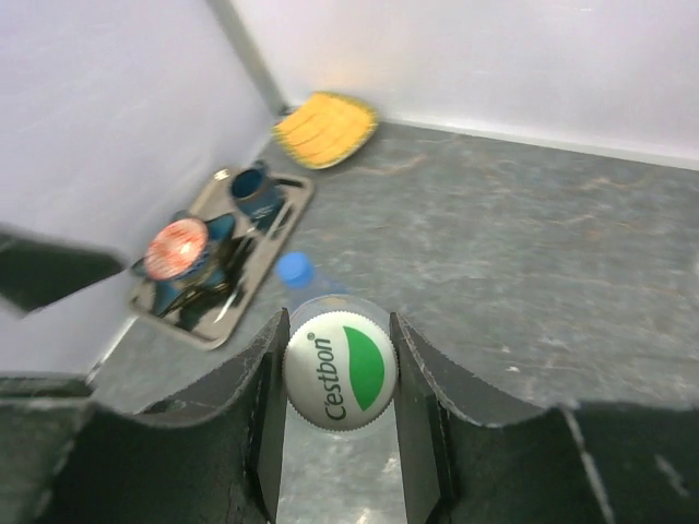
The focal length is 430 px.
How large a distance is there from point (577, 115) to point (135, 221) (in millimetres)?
756

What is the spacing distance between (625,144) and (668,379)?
1.124 ft

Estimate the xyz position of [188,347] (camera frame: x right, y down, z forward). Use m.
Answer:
(-0.255, 0.136, 0.683)

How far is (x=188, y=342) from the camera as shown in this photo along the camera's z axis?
27.01 inches

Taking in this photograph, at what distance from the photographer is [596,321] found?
1.653 feet

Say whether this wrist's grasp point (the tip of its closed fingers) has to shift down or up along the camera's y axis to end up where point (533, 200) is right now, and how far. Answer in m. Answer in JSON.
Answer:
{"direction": "up", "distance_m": 0.111}

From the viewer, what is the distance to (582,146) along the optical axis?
63.6 centimetres

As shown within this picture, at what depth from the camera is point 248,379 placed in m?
0.088

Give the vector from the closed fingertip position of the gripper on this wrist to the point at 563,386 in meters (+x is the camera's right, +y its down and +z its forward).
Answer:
(0.246, 0.120, 0.331)

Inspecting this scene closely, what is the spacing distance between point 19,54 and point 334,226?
498mm

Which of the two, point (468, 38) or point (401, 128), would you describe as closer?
point (468, 38)

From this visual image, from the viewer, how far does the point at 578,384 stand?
0.476 meters

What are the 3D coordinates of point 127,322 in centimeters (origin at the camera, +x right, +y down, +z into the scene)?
(-39.4, 10.7, 75.9)

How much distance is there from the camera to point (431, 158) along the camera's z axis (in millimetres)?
722

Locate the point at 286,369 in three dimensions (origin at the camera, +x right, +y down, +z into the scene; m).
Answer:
(-0.016, 0.029, 0.115)

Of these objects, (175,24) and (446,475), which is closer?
(446,475)

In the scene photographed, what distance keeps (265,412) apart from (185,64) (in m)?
0.829

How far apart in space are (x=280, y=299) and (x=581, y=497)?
25.63 inches

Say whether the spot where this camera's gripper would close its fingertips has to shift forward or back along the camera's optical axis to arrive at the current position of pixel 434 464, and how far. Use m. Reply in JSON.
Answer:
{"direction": "back", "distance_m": 0.077}

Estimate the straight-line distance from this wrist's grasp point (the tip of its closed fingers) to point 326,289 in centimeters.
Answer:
29.5

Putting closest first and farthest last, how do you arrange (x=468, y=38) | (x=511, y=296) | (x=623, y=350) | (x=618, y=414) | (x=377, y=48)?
1. (x=618, y=414)
2. (x=623, y=350)
3. (x=511, y=296)
4. (x=468, y=38)
5. (x=377, y=48)

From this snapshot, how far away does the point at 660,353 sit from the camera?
465 mm

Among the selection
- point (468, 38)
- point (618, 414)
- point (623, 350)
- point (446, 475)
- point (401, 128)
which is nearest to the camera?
point (618, 414)

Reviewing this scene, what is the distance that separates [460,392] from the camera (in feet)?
0.265

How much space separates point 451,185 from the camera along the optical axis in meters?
0.679

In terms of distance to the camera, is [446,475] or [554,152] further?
[554,152]

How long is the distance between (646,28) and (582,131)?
0.167m
